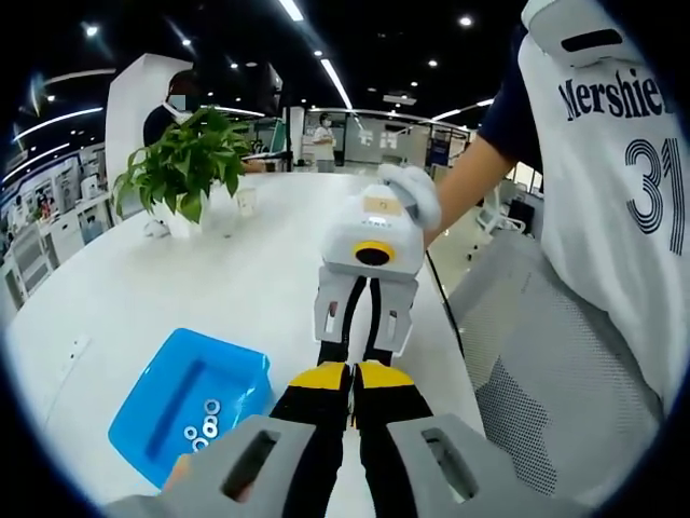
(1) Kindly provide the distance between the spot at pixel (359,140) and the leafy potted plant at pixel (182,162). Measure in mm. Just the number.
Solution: 5548
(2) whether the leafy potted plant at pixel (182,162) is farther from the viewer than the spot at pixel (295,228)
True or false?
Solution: False.
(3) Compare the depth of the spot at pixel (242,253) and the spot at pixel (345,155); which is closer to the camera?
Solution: spot at pixel (242,253)
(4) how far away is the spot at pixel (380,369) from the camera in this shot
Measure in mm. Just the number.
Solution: 101
